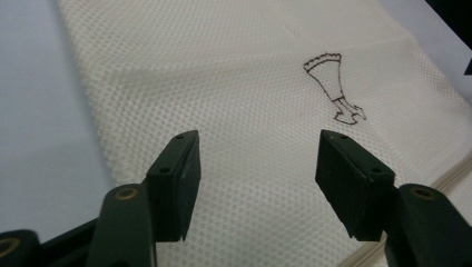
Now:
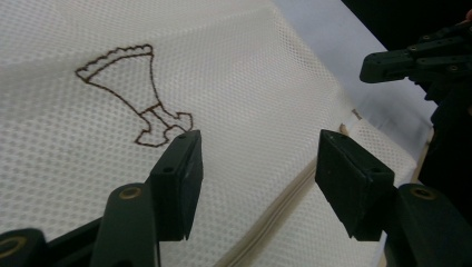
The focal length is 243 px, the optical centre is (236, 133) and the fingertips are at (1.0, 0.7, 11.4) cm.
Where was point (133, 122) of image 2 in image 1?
[330, 106]
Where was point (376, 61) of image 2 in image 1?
out of view
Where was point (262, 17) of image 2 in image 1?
[405, 45]
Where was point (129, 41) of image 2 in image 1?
[330, 50]
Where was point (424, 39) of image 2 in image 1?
out of view
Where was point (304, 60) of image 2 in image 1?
[439, 85]
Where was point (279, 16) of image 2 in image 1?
[417, 46]
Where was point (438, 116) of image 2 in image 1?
out of view
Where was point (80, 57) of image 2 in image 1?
[306, 56]
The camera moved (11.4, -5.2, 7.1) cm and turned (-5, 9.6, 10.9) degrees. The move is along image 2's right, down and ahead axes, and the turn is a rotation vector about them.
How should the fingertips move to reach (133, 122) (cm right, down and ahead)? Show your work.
Same point in image 1: (330, 106)
Lens distortion: small
Without the rotation = (330, 106) rotated by (5, -9.6, -10.9) degrees = (279, 73)
Disparity in x = 279 - 133 = 146 px
Pixels from centre = 279 - 236 = 43 px
Depth = (focal length * move right - pixels from centre * move ahead) / disparity = (243 * 11.4 - 43 * 7.1) / 146 = (2770.2 - 305.3) / 146 = 2464.9 / 146 = 16.9 cm
Right of the camera = (x - centre x) * depth / focal length = (133 - 236) * 16.9 / 243 = -7.2 cm
Down from the camera = (y - centre y) * depth / focal length = (122 - 133) * 16.9 / 243 = -0.8 cm
Offset = (right, down, depth) - fingertips = (-7.2, -0.8, 16.9) - (1.0, 0.7, 11.4) = (-8.2, -1.5, 5.5) cm
Between the fingers? no
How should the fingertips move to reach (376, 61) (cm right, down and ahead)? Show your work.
Same point in image 1: out of view, so can't triangulate
Depth: about 22.2 cm
Right of the camera: about 13.0 cm
Down from the camera: about -6.7 cm
Offset = (right, down, depth) - fingertips = (13.0, -6.7, 22.2) - (1.0, 0.7, 11.4) = (12.0, -7.4, 10.8) cm
Between the fingers? no
